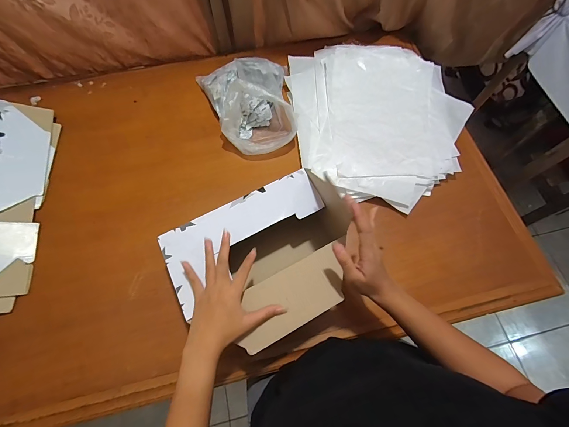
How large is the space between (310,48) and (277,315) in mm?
715

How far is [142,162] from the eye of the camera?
0.624m

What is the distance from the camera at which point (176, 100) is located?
0.683 meters

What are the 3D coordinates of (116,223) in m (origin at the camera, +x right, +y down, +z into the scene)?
(-0.342, 0.021, 0.559)

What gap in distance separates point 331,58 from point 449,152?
1.183 ft

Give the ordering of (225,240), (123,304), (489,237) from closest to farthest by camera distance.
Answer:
(225,240)
(123,304)
(489,237)

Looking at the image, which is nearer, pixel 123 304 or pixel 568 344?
pixel 123 304

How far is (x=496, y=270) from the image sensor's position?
1.802 ft

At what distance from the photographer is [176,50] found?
717mm

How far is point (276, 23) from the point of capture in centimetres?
70.6

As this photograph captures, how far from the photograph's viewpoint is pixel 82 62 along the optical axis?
69.1cm

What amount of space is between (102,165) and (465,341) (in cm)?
73.9

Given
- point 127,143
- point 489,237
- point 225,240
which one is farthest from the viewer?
point 127,143

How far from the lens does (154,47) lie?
0.685 meters

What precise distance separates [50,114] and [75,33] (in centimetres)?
18.5

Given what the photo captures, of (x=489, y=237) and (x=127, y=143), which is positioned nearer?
(x=489, y=237)

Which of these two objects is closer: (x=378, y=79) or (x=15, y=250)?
(x=15, y=250)

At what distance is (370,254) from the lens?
362mm

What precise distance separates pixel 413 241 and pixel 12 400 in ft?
2.497

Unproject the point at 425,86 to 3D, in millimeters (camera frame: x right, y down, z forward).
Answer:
(344, -311, 681)

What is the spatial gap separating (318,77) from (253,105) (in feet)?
0.595

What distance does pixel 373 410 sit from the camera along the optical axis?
1.138 feet

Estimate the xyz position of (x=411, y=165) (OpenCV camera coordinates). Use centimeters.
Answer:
(26.6, -10.1, 58.2)
